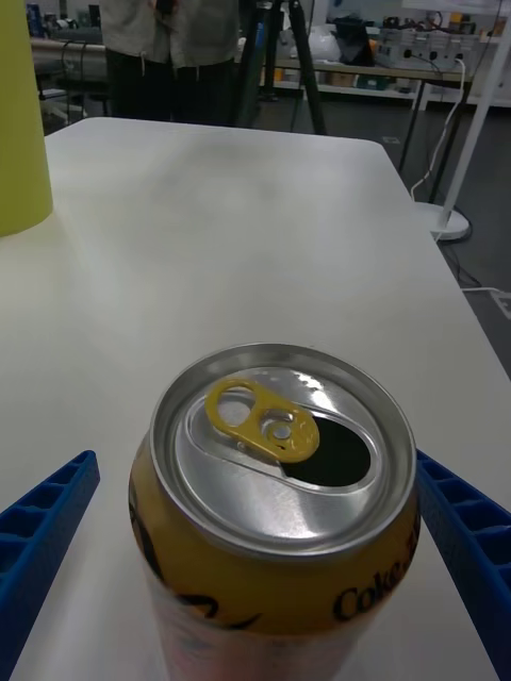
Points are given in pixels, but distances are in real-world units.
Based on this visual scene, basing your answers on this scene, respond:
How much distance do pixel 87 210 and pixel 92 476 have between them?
42.9 cm

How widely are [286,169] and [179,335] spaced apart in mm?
448

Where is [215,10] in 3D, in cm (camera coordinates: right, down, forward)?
(-13.3, -115.3, 143.2)

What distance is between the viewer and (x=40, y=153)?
43.0 cm

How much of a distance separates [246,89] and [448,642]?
1.55 meters

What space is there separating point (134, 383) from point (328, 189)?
1.459 feet

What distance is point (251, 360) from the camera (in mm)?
106

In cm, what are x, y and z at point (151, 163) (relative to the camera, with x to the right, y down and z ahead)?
(-15.8, -27.8, 64.4)

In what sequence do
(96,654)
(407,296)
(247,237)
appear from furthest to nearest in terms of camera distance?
1. (247,237)
2. (407,296)
3. (96,654)

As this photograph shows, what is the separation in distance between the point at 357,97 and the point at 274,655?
6288 millimetres

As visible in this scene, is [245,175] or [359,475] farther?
[245,175]

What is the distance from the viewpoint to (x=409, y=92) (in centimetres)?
510.1

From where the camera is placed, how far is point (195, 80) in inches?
61.75

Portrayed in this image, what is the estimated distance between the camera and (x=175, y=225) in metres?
0.47

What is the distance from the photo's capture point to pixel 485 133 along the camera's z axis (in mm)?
4423

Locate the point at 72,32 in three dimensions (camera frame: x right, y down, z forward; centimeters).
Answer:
(-88.0, -151.0, 201.3)

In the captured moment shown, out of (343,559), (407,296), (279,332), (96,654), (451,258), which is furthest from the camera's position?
(451,258)

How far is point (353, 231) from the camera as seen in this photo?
0.48m

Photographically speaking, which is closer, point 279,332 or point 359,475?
point 359,475

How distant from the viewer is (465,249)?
231.2 centimetres

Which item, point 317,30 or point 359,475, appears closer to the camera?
point 359,475

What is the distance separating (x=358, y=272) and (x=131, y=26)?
1.62 meters

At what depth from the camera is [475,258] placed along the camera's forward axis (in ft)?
7.33
